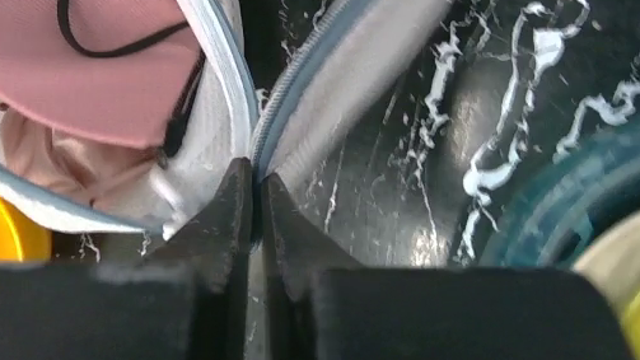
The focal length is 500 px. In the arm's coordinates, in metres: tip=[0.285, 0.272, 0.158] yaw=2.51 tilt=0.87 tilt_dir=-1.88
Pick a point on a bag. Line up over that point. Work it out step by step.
Bag: pixel (304, 107)
Going straight down, the gripper lands at: (350, 137)
Error right in the picture: about 0.014 m, ignoring height (the point only appears left of the landing spot because of the viewpoint)
Error up in the picture: about 0.023 m
Picture right, in the arm's axes = (cos(yaw), sin(yaw)) = (cos(2.51), sin(2.51)) = (-0.807, 0.590)
Picture up, in the arm's axes = (-sin(yaw), cos(yaw)) = (-0.590, -0.807)
Move = error right * picture right + error up * picture up = 0.014 * (-0.807, 0.590) + 0.023 * (-0.590, -0.807) = (-0.025, -0.010) m
Goal = tip + move = (0.285, 0.272) + (-0.025, -0.010) = (0.260, 0.262) m
Length of the move = sqrt((-0.025)^2 + (-0.010)^2) = 0.027 m
Lined up already (within 0.02 m)? 0.027 >= 0.02, so no
